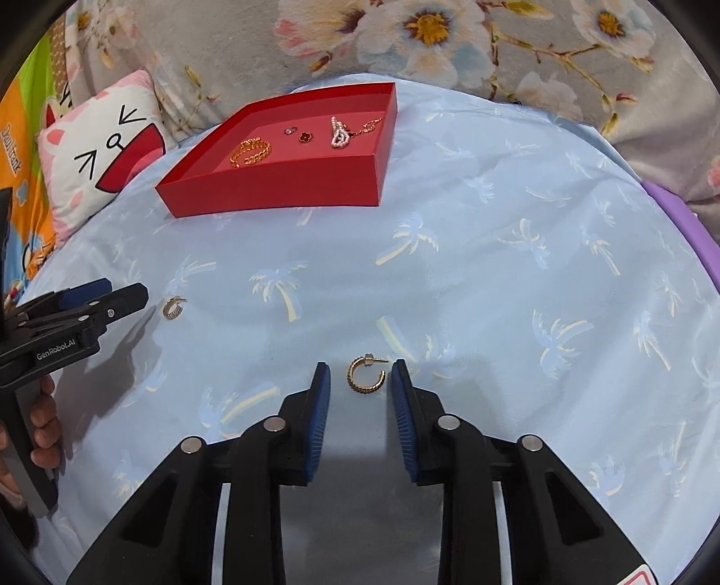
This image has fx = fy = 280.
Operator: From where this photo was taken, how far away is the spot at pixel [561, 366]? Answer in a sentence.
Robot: The spot at pixel [561, 366] appears at a camera distance of 11.7 cm.
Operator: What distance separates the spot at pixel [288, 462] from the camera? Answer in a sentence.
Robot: The camera is separated from the spot at pixel [288, 462] by 6.6 cm.
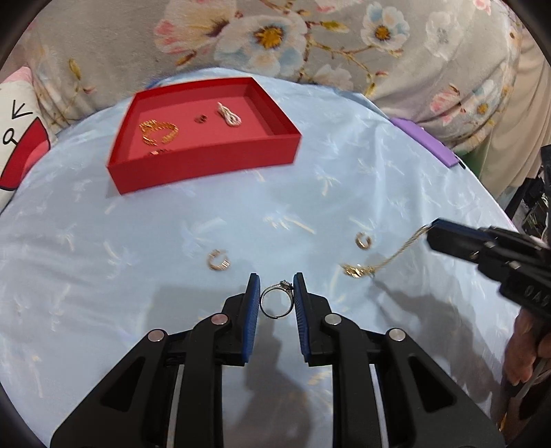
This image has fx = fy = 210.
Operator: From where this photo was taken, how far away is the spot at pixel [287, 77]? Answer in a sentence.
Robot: The spot at pixel [287, 77] appears at a camera distance of 46.5 cm.
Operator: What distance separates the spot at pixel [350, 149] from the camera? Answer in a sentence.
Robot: The camera is separated from the spot at pixel [350, 149] by 34.5 cm.
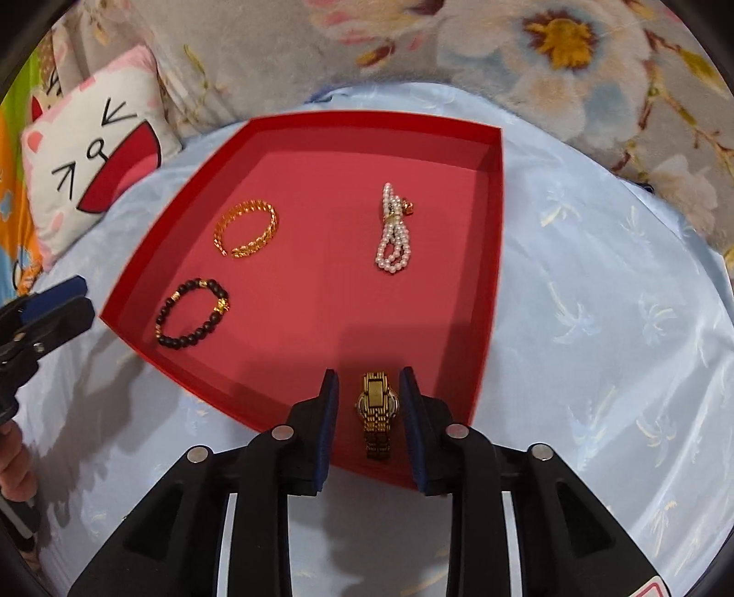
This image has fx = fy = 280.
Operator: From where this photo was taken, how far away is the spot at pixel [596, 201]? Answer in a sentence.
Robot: The spot at pixel [596, 201] appears at a camera distance of 17.7 cm.
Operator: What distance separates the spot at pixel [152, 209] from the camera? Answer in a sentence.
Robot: The camera is separated from the spot at pixel [152, 209] by 28.4 cm.
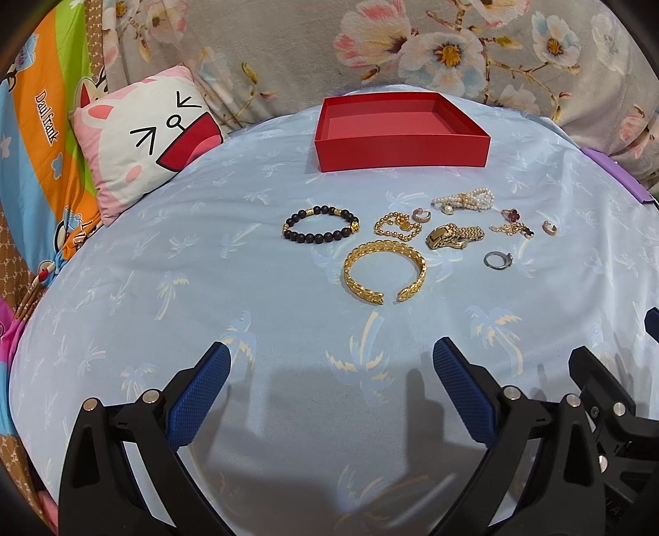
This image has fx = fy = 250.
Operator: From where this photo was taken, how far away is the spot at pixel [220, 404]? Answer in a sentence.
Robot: The spot at pixel [220, 404] appears at a camera distance of 12.5 cm.
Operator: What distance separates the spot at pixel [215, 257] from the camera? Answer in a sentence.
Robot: The camera is separated from the spot at pixel [215, 257] by 22.7 cm.
